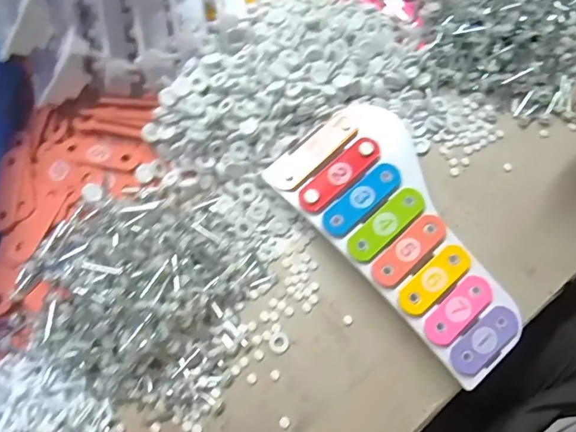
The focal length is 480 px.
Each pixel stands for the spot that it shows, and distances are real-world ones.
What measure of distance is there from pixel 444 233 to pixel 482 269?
0.04 metres

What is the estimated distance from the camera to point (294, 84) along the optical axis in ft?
1.28

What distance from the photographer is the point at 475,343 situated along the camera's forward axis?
333 mm

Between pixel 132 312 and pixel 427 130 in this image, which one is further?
pixel 427 130

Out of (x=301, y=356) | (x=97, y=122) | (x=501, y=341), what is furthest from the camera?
(x=97, y=122)

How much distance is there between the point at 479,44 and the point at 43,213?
1.307 feet

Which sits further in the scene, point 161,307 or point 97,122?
point 97,122

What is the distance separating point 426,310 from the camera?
343 mm

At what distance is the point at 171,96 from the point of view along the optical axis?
39.1cm

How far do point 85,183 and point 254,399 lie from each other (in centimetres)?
22.5

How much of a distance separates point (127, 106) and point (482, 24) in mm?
321

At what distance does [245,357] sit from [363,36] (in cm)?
29.5

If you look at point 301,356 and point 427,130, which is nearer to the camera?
point 301,356

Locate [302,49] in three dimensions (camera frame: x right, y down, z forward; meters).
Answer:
(0.013, -0.143, 0.408)

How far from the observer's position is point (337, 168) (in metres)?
0.38

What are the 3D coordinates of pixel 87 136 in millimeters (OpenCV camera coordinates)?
(-174, -69, 425)

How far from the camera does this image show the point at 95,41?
16.19 inches

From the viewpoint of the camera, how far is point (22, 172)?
41.1 cm

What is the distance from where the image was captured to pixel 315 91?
401 millimetres

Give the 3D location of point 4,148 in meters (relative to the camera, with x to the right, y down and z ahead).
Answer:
(-0.237, -0.057, 0.414)

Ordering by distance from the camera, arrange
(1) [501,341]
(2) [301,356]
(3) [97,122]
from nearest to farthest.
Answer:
(1) [501,341] < (2) [301,356] < (3) [97,122]

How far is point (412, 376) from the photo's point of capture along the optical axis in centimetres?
36.3

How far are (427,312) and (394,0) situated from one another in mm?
296
